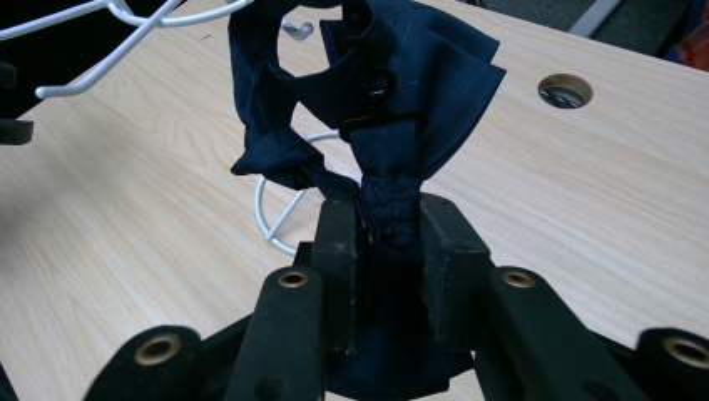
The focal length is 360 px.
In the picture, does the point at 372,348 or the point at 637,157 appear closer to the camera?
the point at 372,348

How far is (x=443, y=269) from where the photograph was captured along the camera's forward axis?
7.6cm

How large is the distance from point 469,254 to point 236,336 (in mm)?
48

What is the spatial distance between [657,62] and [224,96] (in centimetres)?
46.2

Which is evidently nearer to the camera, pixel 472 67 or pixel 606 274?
pixel 472 67

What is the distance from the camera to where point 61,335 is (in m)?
0.31

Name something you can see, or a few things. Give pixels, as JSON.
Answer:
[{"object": "white wire rack", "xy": [126, 20]}, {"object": "dark blue bow tie", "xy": [373, 107]}]

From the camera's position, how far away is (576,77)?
0.36 m

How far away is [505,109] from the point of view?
35.6 centimetres

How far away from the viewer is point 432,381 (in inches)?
3.49

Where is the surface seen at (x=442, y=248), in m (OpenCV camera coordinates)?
(0.019, 0.010, 0.077)

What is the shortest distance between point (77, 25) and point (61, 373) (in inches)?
21.40

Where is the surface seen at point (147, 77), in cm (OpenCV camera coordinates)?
(-27.6, -16.4, 48.4)

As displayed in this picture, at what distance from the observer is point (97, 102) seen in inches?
18.76

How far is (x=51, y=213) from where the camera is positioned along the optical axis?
0.39 m

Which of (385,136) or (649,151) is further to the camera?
(649,151)

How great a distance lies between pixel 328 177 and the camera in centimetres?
11.4

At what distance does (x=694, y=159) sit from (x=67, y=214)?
0.59 meters
